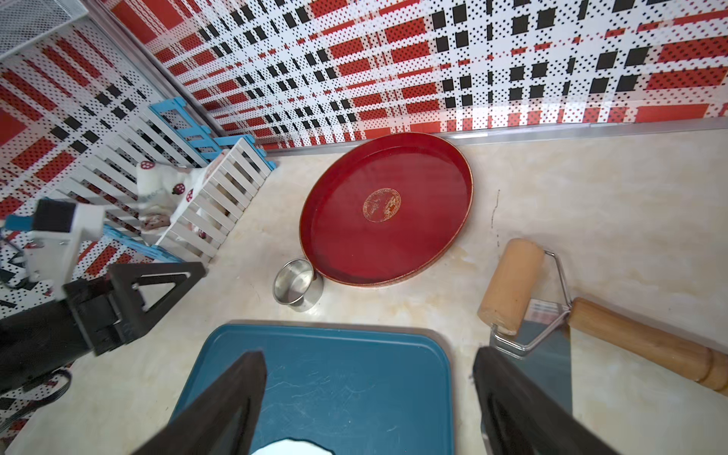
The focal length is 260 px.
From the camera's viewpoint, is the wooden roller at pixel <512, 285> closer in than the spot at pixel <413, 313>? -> yes
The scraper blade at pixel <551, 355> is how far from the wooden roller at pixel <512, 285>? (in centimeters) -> ~7.1 cm
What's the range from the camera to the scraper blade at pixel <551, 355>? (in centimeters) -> Roughly 25.8 cm from the viewpoint.
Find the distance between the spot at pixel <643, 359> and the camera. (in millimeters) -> The spot at pixel <643, 359> sits about 232 mm away.
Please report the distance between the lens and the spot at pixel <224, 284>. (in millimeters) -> Somewhere near 491 mm.
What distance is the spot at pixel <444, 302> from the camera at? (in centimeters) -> The spot at pixel <444, 302> sits about 32.4 cm away.
